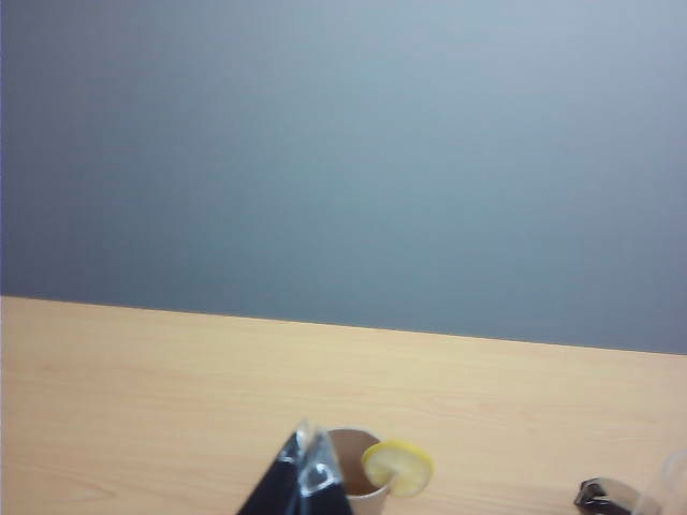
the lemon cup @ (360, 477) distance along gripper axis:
21 cm.
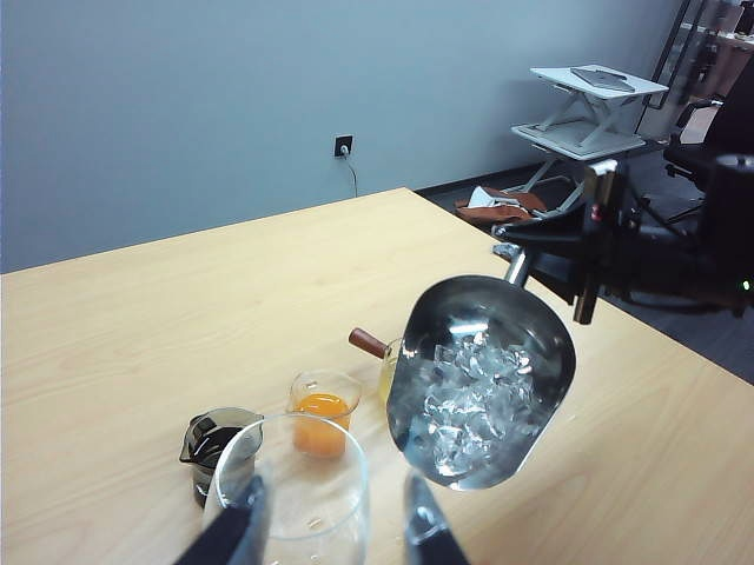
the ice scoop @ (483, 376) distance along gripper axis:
23 cm.
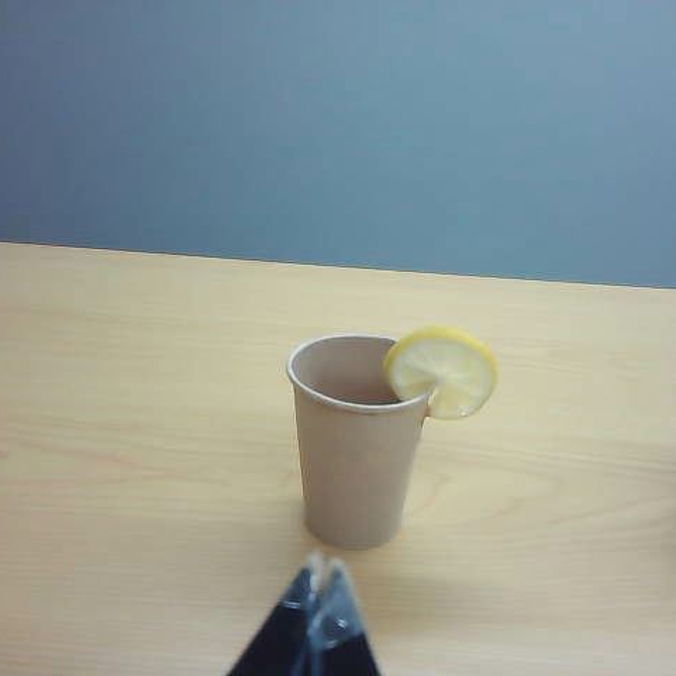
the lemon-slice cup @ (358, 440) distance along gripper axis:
17 cm.
